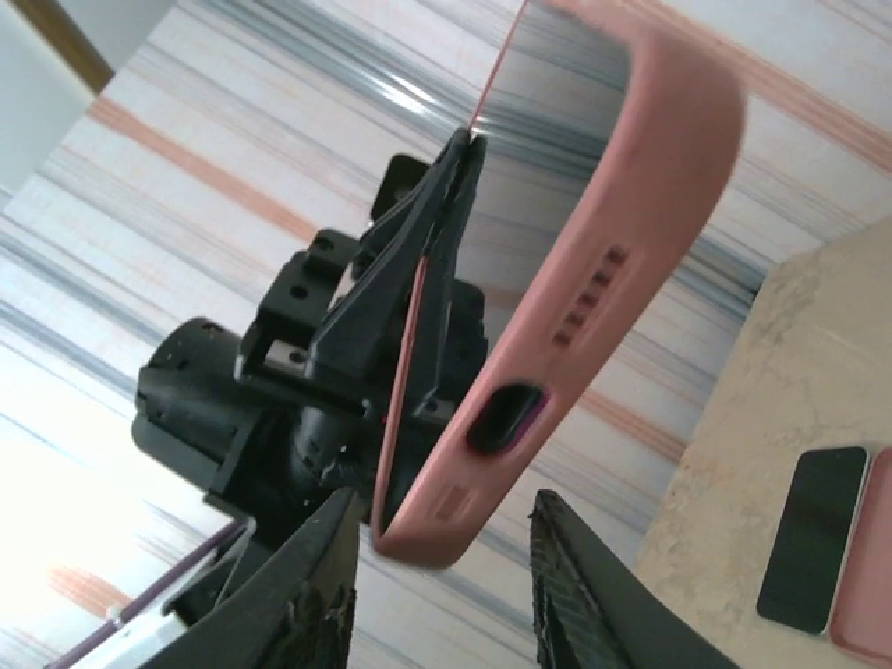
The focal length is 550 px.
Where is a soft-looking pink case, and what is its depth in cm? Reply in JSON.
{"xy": [655, 188], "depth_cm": 4.3}
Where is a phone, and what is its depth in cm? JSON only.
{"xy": [797, 593], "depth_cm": 40.6}
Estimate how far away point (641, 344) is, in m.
0.775
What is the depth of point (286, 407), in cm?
24.5
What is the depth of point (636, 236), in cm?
4.4
